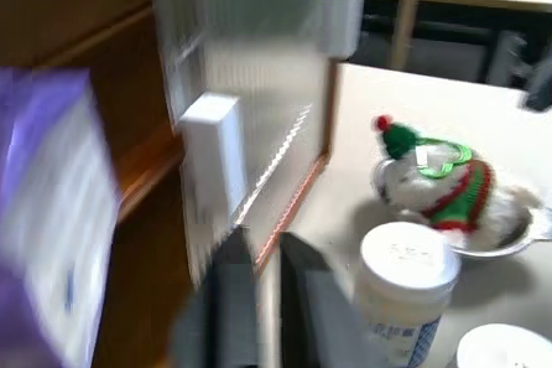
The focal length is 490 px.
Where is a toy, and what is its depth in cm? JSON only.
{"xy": [437, 180], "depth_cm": 40.9}
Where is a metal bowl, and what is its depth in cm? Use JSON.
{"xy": [545, 223], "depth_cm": 43.7}
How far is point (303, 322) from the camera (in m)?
0.081
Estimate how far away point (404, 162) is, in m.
0.427
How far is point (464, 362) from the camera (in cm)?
23.5
